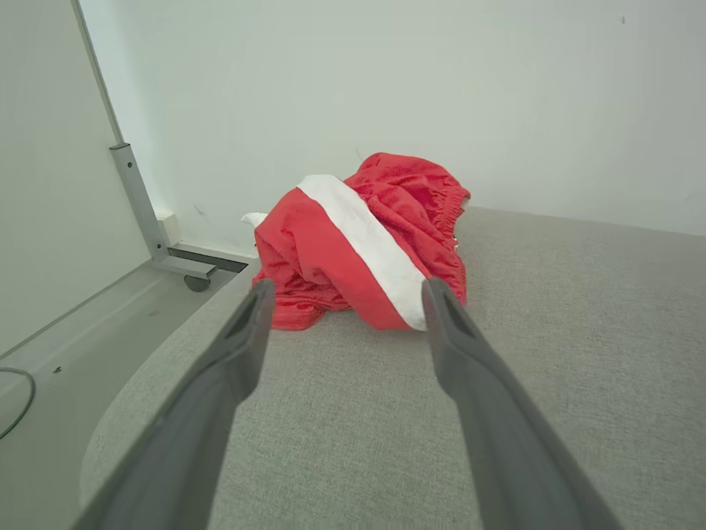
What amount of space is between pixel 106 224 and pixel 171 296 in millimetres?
249

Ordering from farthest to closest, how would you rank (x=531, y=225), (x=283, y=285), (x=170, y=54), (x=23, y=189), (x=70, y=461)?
(x=170, y=54) → (x=23, y=189) → (x=70, y=461) → (x=531, y=225) → (x=283, y=285)

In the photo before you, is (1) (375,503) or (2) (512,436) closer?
(2) (512,436)

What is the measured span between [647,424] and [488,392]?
241mm

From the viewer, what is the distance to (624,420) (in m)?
0.23

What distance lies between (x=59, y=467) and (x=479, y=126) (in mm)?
924

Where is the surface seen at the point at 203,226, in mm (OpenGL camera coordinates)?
(-407, 104, -956)

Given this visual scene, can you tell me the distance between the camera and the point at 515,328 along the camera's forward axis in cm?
29.7

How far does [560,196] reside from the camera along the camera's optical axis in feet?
2.07

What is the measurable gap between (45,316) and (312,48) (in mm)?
763

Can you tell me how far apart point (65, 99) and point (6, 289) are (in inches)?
15.28

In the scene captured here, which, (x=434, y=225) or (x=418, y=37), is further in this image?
(x=418, y=37)

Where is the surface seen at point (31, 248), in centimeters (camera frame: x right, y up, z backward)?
(-63.2, 3.4, -66.0)

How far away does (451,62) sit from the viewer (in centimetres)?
59.6

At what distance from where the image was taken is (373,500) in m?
0.21

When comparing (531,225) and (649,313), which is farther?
(531,225)

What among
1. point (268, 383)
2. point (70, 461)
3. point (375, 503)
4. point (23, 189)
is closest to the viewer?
point (375, 503)

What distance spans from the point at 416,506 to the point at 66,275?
2.793ft

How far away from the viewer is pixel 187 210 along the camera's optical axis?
3.120 ft

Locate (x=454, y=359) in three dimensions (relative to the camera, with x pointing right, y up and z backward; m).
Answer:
(0.024, -0.022, -0.082)

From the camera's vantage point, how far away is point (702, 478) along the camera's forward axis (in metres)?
0.20

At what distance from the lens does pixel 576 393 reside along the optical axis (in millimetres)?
246

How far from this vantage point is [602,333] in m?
0.29
